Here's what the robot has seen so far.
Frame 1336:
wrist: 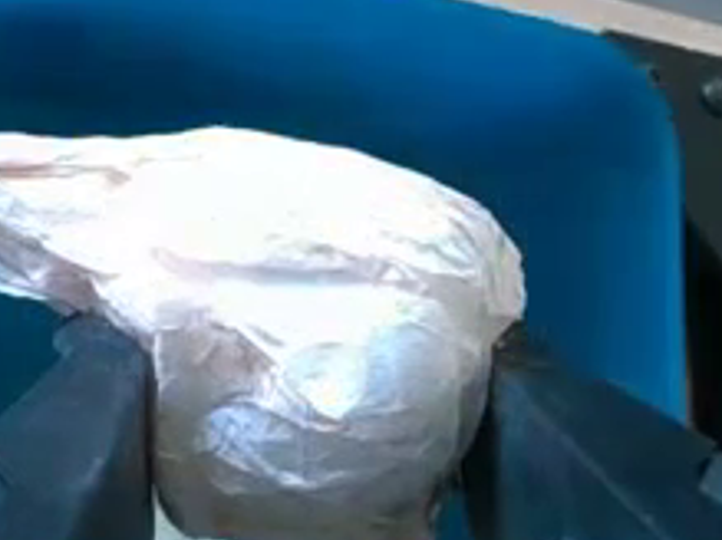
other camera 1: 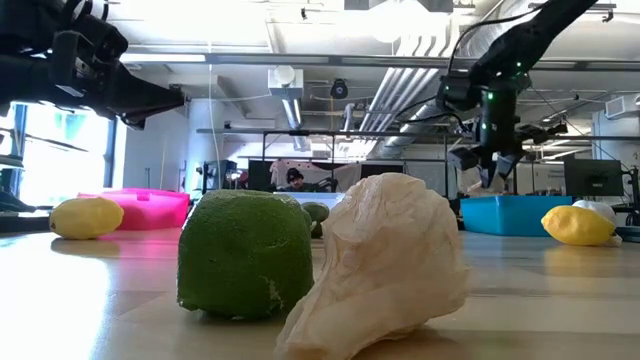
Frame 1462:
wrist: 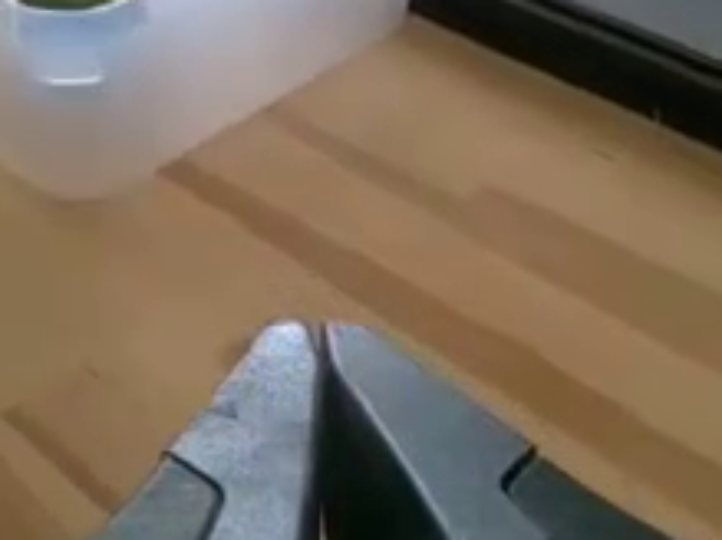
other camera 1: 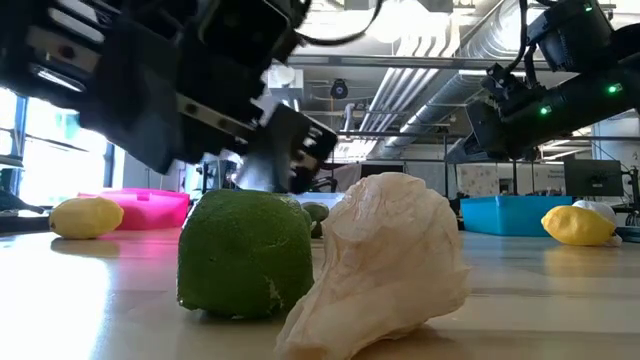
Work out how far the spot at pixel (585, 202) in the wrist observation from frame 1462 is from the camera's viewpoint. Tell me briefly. It's 13.3 inches away.
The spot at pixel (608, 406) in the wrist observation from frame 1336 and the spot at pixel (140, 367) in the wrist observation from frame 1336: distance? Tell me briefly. Looks like 1.5 inches.
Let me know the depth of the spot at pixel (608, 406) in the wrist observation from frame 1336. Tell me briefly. Depth: 3.5 inches.
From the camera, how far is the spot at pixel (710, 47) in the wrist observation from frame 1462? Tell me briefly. Close to 90.0 inches.
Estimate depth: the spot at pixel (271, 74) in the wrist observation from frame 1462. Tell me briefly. I'd estimate 13.5 inches.
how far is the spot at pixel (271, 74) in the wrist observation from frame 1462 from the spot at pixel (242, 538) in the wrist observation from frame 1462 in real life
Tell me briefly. Around 11.4 inches, point to point.
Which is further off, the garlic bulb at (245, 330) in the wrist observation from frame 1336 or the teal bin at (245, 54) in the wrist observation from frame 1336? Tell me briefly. The teal bin lies farther out.
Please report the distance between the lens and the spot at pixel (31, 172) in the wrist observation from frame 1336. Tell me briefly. 4.3 inches.
